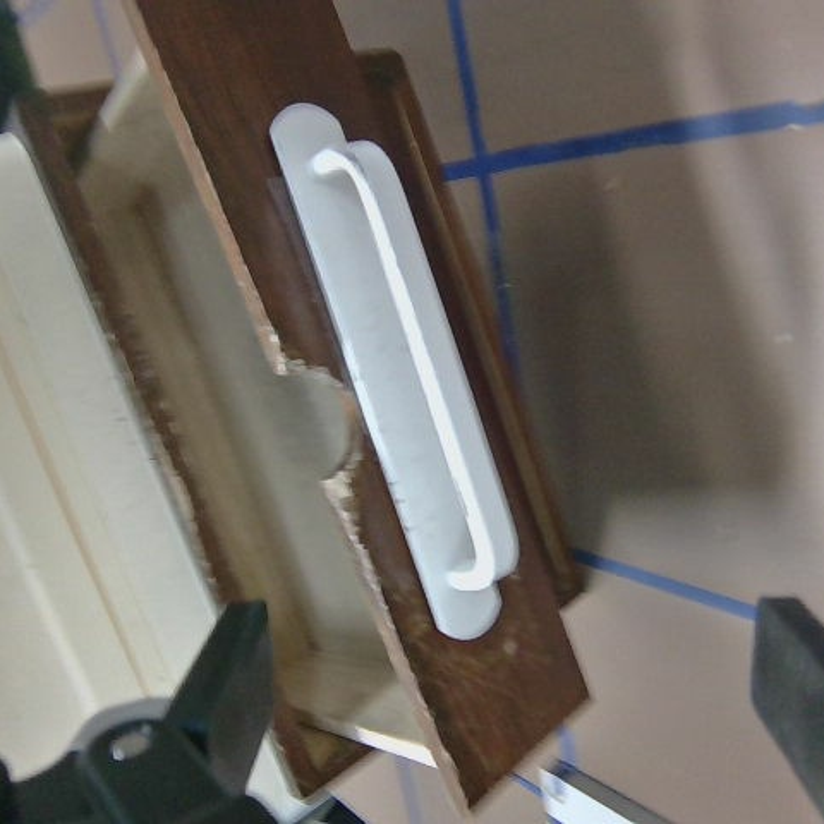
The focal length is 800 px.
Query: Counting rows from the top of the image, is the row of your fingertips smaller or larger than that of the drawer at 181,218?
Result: larger
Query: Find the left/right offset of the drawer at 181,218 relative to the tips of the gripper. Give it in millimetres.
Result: 140 to the left
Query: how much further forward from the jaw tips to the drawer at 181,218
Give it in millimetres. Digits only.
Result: 226
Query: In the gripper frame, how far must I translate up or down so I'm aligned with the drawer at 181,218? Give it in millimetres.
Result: 80 up
